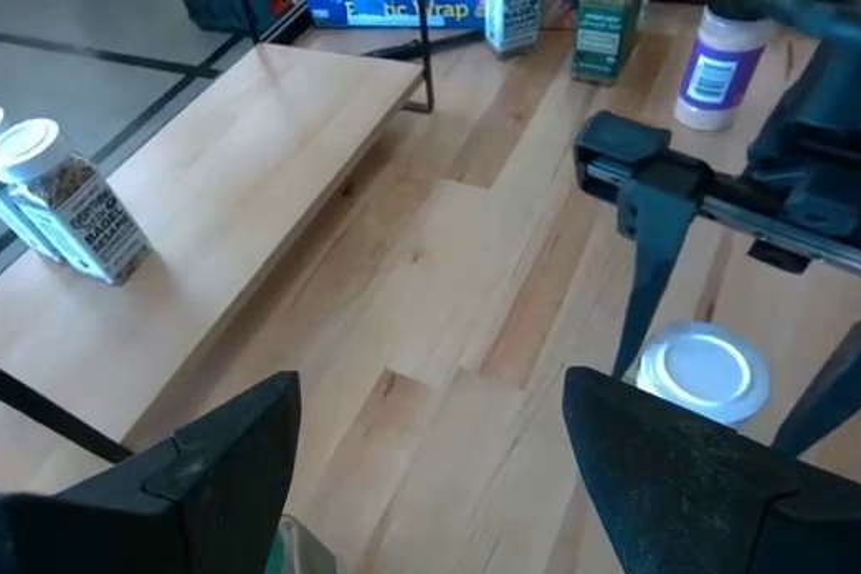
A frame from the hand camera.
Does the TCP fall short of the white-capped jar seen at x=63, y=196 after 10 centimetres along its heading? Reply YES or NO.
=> YES
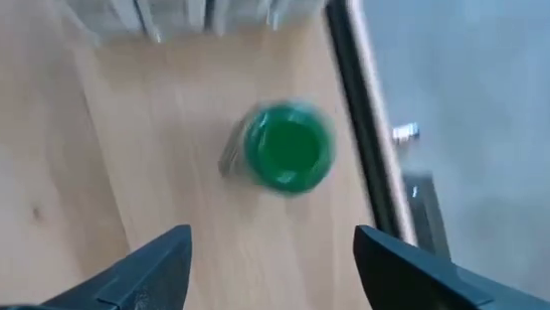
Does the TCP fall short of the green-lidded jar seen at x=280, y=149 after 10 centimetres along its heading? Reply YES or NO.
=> NO
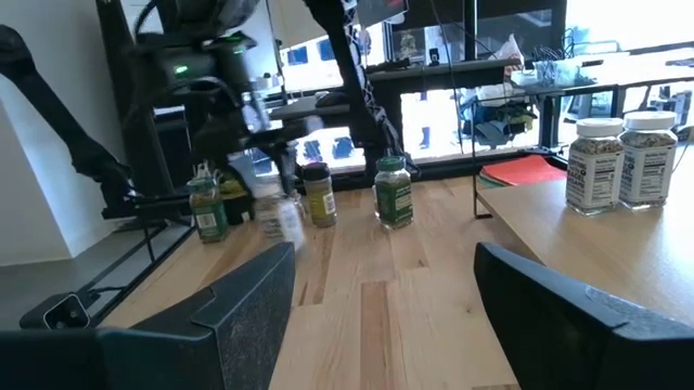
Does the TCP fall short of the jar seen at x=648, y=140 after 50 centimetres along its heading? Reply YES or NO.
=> NO
